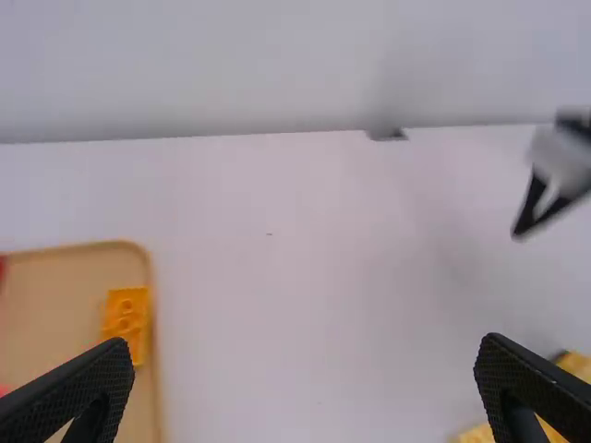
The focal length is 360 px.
Q1. Checking: how far is pixel (539, 389) from my camera right now?
A1. ~7.0 centimetres

Q2. Pixel (367, 111) is less than 25 centimetres from camera, true?
A2. no

Q3. Checking: how far is pixel (242, 257) from my camera right now?
A3. ~35.5 centimetres

